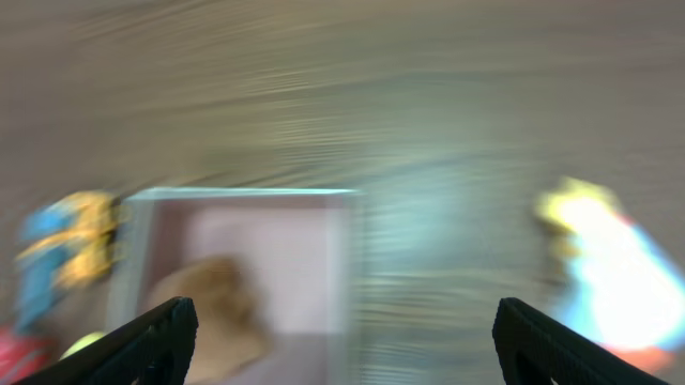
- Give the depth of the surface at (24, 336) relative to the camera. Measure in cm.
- In camera coordinates, the surface at (24, 336) has a depth of 37.9 centimeters.
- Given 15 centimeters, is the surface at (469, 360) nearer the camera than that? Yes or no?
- No
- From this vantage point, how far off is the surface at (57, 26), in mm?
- The estimated depth of the surface at (57, 26) from the camera is 489 millimeters.
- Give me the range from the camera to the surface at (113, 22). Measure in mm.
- Seen from the camera, the surface at (113, 22) lies at a depth of 474 millimeters.
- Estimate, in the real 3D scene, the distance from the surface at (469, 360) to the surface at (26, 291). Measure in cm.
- Between the surface at (469, 360) and the surface at (26, 291), the distance is 41.8 centimeters.
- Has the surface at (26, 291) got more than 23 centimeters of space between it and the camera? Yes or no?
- Yes
